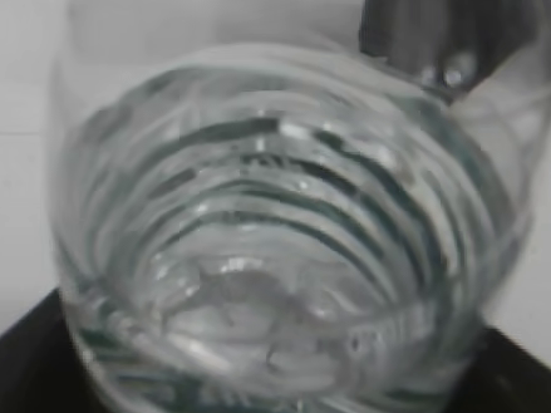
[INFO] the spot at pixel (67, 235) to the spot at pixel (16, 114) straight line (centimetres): 7
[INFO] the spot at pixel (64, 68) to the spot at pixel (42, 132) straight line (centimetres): 5
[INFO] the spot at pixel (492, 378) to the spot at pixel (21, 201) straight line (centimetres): 18
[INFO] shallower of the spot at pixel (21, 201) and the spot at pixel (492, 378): spot at pixel (492, 378)
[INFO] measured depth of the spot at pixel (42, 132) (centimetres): 24
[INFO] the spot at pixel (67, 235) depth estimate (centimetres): 20
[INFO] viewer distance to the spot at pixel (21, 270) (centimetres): 19
